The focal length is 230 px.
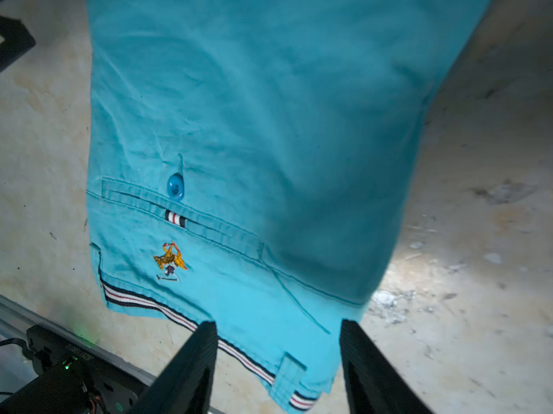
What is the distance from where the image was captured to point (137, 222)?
0.497ft

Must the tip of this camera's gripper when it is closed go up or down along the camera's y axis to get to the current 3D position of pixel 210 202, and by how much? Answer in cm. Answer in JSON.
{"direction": "up", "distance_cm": 5.2}

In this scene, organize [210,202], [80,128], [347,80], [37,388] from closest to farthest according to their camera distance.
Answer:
[347,80]
[210,202]
[80,128]
[37,388]

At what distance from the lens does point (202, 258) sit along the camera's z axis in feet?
0.466

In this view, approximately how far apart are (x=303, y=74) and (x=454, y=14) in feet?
0.214

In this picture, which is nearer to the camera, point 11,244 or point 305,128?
point 305,128

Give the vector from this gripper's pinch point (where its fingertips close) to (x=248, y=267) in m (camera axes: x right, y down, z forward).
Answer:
(-0.012, -0.017, 0.036)

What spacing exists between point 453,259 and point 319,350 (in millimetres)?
87

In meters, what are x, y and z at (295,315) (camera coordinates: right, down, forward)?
(0.011, 0.058, 0.135)

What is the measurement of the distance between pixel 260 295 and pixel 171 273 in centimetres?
6.6

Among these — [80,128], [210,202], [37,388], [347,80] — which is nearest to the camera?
[347,80]

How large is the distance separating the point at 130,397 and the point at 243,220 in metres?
0.255

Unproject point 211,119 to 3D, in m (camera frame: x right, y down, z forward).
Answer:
(-0.035, -0.044, 0.122)

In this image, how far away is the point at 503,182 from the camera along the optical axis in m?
0.115

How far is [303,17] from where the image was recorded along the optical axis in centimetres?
10.4

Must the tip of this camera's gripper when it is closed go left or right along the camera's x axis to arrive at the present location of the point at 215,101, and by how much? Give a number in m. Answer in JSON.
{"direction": "left", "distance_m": 0.028}

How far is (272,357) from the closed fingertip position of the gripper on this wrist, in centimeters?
6.5

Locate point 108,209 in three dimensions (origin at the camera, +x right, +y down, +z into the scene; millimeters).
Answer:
(-116, 1, 154)

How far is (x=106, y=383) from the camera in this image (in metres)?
0.253

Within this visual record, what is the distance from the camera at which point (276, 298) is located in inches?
5.28

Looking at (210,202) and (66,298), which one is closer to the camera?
(210,202)

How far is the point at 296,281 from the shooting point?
0.129 m

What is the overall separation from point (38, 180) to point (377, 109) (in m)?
0.313

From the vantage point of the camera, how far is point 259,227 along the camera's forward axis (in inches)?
5.06

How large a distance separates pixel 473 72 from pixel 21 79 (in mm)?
337

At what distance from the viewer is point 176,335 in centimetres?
21.5
